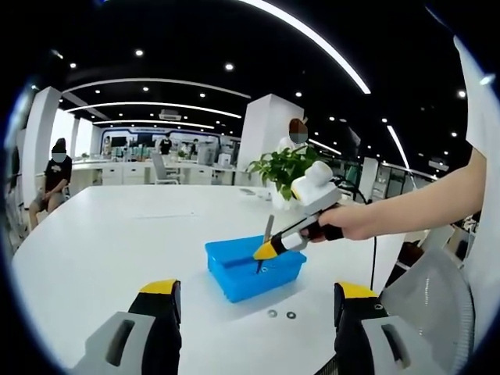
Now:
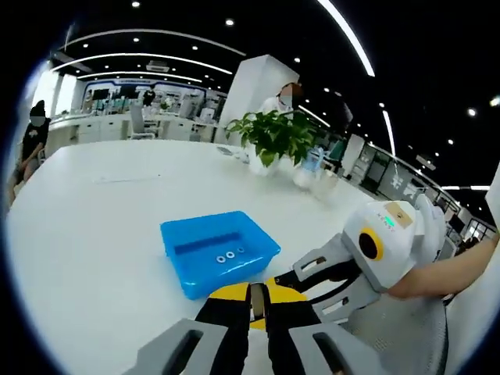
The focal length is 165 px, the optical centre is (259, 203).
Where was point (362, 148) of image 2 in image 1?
[377, 170]
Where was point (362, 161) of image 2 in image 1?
[380, 182]
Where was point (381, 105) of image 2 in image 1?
[384, 120]
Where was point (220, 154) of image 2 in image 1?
[244, 194]
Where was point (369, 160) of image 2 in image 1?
[386, 180]
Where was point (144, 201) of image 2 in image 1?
[183, 233]
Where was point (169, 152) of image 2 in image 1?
[197, 195]
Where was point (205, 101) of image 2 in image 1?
[220, 147]
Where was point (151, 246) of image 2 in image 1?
[194, 265]
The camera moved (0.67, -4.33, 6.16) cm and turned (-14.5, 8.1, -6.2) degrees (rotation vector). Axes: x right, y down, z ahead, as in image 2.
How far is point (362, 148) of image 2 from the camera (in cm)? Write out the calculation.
In image 1: (377, 170)
Lens distortion: too large to triangulate
Depth ≈ 467.2 cm
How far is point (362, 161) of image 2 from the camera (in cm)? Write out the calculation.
In image 1: (380, 182)
Lens distortion: too large to triangulate
Depth ≈ 478.0 cm
